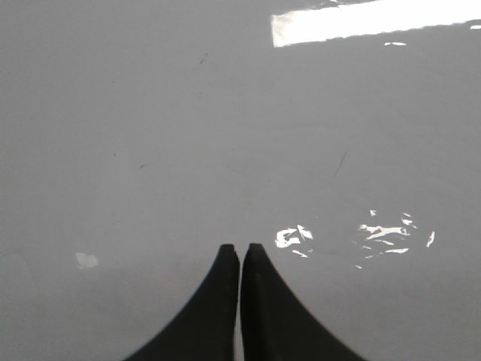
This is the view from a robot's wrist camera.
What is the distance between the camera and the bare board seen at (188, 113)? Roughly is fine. 0.21 m
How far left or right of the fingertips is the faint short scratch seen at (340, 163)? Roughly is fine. 0.06 m right
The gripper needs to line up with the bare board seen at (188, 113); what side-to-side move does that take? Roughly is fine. 0.03 m left
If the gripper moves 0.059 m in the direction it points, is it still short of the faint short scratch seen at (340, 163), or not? Yes
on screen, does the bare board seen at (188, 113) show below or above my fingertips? Above
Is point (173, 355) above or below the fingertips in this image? Below
